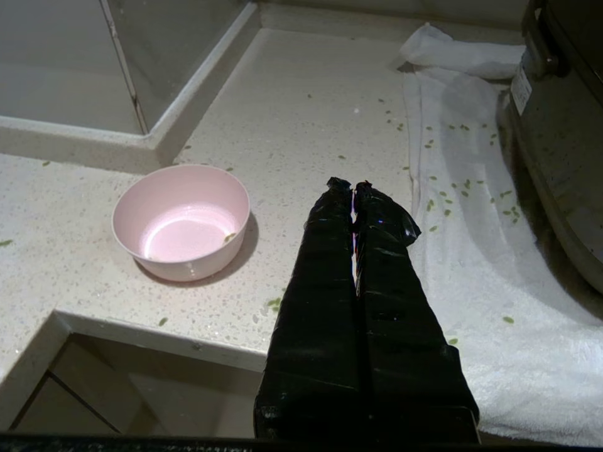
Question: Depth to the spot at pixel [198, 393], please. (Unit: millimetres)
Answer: Around 446 millimetres

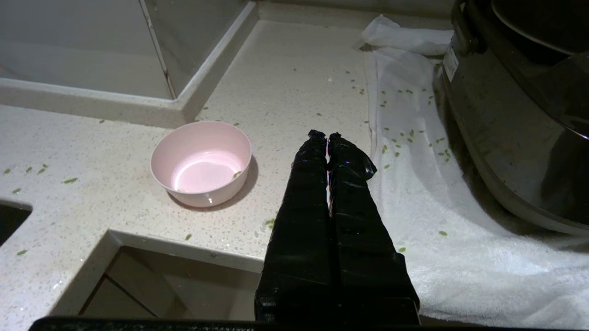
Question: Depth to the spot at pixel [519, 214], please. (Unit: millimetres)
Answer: Around 335 millimetres

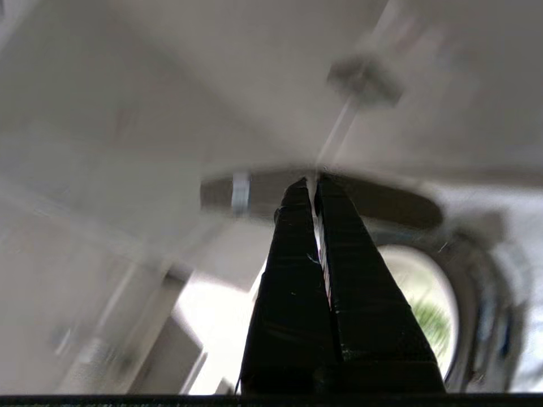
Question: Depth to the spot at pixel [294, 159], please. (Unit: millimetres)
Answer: Around 1008 millimetres

